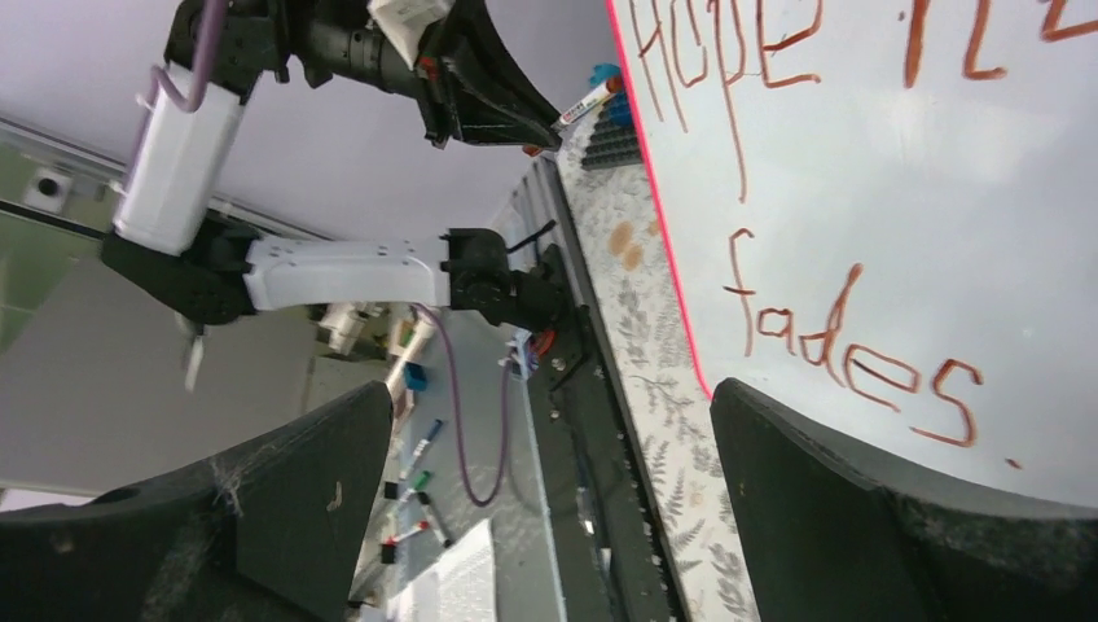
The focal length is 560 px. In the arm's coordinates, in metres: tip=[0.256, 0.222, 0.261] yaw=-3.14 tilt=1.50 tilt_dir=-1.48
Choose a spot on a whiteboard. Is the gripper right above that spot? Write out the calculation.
Whiteboard: pixel (874, 174)
Where the gripper would land: (976, 520)
Error right in the image ≈ 0.065 m (measured parallel to the ground, though from here the point appears left of the landing spot)
Error up in the image ≈ 0.083 m
Image right, in the arm's axes = (cos(yaw), sin(yaw)) = (cos(-3.14), sin(-3.14)) = (-1.000, -0.002)
Image up, in the arm's axes = (-sin(yaw), cos(yaw)) = (0.002, -1.000)
Move = error right * image right + error up * image up = 0.065 * (-1.000, -0.002) + 0.083 * (0.002, -1.000) = (-0.065, -0.083) m
New position = tip + move = (0.256, 0.222) + (-0.065, -0.083) = (0.191, 0.139) m
Length of the move = sqrt((-0.065)^2 + (-0.083)^2) = 0.105 m
Lined up (within 0.02 m)? 0.105 >= 0.02, so no
